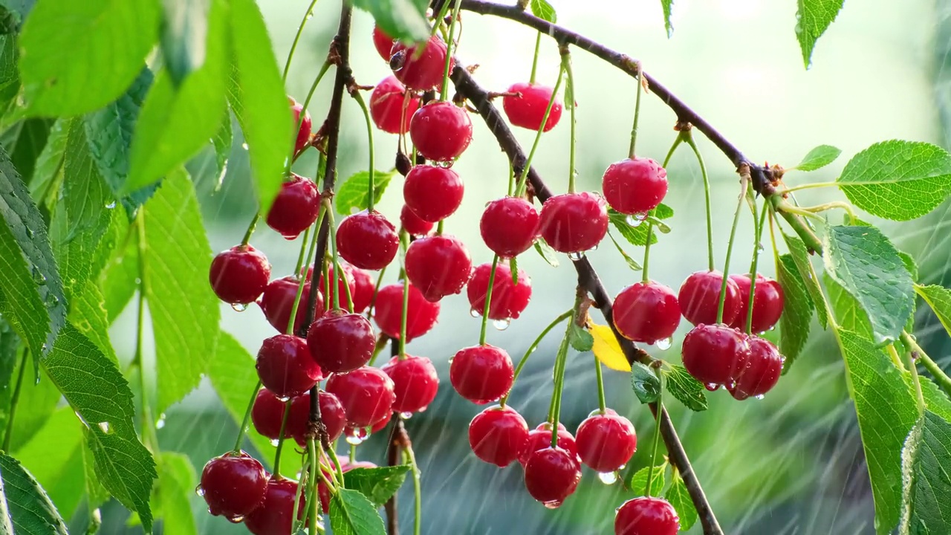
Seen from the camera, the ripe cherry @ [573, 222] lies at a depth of 17 inches.
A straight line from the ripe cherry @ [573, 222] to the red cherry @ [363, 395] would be 3 inches long.
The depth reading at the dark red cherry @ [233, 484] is 16 inches.
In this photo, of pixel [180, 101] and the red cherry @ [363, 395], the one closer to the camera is pixel [180, 101].
